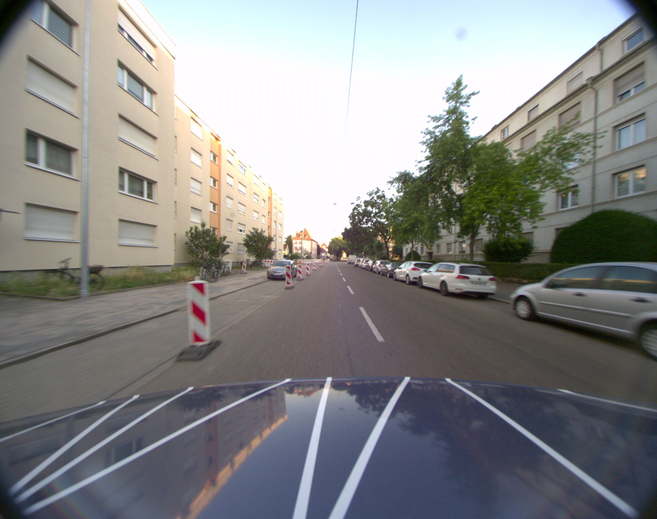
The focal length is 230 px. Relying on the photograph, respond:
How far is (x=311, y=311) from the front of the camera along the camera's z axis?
7.59 meters

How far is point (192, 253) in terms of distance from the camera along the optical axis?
20508 mm

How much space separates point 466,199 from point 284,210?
43.9m

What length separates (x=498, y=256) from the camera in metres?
18.1

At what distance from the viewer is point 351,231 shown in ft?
126

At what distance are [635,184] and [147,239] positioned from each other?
30.0 metres

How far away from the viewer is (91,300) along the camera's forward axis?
8024 millimetres

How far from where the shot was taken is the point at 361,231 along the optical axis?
36.8m

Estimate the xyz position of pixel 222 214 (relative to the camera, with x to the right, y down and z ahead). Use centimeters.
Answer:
(-1248, -557, 2681)

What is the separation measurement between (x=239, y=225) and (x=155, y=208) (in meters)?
17.0

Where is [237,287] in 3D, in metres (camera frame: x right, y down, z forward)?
(-5.10, 1.40, 12.80)

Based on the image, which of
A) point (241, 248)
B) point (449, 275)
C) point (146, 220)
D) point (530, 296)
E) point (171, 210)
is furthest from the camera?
point (241, 248)

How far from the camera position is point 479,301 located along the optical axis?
935 centimetres

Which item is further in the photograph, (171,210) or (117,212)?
(171,210)

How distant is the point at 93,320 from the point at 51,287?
431 centimetres

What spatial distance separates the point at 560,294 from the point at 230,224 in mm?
30075

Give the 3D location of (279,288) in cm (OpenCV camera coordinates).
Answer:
(-288, 152, 1333)

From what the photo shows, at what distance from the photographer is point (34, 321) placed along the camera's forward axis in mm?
5653

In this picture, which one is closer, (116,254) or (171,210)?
(116,254)

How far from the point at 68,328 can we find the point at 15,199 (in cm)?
734

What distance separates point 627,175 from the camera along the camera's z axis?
14.5m

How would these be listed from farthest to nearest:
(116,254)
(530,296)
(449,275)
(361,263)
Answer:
(361,263) → (116,254) → (449,275) → (530,296)

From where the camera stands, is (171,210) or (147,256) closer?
(147,256)
